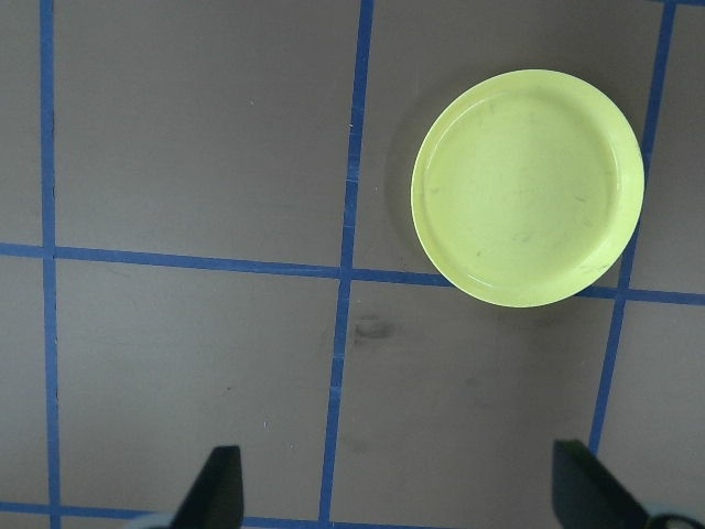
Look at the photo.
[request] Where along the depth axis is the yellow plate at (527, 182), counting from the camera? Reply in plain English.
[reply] The yellow plate at (527, 182) sits about 414 millimetres away.
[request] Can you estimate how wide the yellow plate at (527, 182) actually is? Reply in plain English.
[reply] Maybe 184 millimetres.
